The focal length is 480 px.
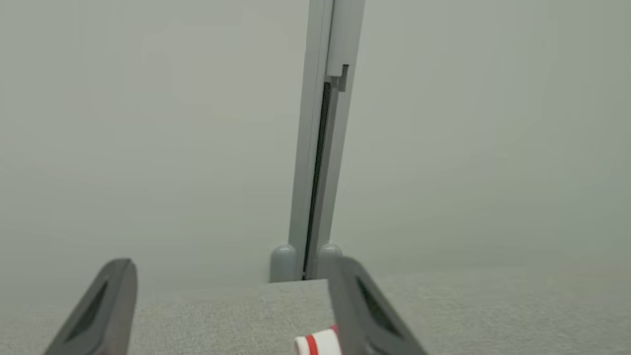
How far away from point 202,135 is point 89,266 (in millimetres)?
254

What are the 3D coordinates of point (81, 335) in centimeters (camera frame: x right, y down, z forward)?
(-4.0, 2.7, 7.5)

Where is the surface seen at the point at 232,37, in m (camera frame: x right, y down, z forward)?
(-0.105, -0.174, 0.621)

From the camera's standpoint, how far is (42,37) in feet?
1.799

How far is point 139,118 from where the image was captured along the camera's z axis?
24.13 inches

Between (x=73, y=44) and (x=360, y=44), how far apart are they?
1.192 ft

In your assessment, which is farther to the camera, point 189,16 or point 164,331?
point 189,16

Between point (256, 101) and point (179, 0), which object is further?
point (256, 101)

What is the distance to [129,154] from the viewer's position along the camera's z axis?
0.623 meters

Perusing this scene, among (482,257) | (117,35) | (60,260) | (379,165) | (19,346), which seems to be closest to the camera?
(19,346)

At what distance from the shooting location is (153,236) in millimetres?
670

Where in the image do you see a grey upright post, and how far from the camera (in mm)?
(327, 59), 672 mm

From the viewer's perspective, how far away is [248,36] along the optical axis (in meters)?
0.626

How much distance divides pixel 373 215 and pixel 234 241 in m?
0.220

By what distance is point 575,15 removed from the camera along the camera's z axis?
753mm

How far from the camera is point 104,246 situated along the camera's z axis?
65.1 centimetres

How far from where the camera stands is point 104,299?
0.084m

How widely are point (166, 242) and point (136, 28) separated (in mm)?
293
